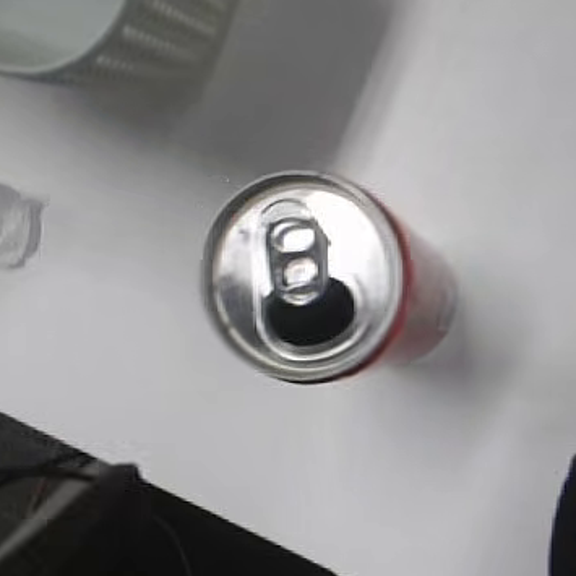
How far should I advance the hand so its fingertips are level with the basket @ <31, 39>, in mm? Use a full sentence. The fingertips would draw level with the basket @ <31, 39> after a forward move of 293 millimetres.
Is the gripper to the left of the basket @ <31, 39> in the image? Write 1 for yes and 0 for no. 0
